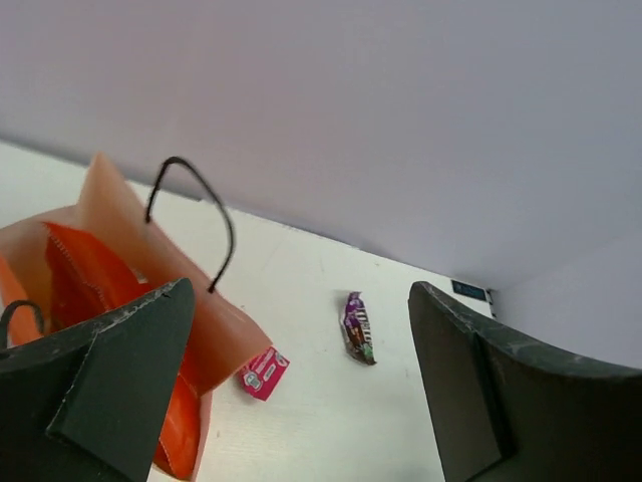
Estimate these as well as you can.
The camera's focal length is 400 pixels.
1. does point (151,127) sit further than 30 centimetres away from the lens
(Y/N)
Y
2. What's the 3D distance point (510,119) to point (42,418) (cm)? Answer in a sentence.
My estimate is 58.9 centimetres.
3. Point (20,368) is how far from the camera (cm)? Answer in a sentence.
That's 6.7 centimetres.
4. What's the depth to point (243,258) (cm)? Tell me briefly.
64.7 centimetres, roughly.
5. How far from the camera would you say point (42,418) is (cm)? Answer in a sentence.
It's 6.9 centimetres away.
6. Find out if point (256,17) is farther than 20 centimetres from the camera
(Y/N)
Y
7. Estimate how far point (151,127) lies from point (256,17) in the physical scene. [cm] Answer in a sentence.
It's about 22.2 centimetres.
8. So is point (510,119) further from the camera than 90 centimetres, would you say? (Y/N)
N
